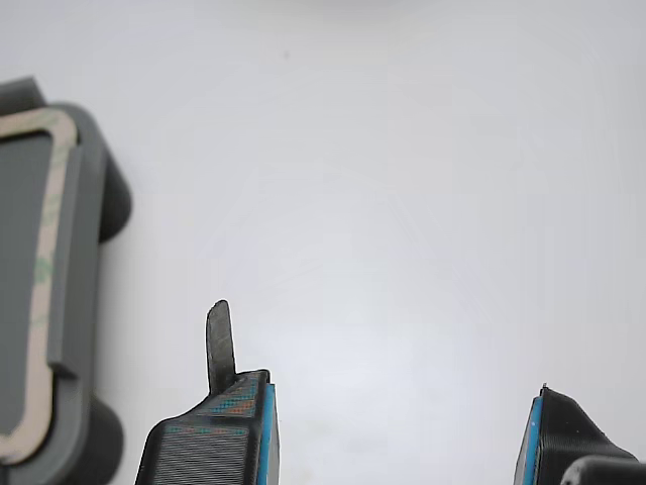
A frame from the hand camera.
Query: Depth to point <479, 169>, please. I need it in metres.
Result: Close to 0.328m.
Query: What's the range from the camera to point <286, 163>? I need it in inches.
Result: Maybe 13.1in.
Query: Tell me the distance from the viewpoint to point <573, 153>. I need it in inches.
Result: That's 13.0in.
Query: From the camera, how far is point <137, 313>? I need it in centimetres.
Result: It's about 30.4cm away.
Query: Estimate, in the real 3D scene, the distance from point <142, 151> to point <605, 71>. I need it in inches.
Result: 10.1in or so.
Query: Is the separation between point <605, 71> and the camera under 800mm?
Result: yep
